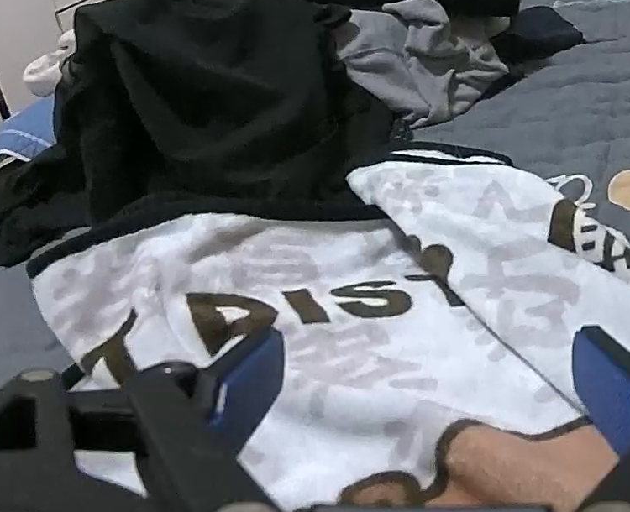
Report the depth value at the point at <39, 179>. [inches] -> 28.9 inches
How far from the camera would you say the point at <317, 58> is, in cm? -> 61.3 centimetres
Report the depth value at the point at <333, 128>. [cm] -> 59.0 centimetres
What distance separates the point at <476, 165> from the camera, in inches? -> 17.7 inches
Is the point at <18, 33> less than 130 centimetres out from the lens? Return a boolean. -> false
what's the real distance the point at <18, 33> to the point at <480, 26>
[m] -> 1.884 metres
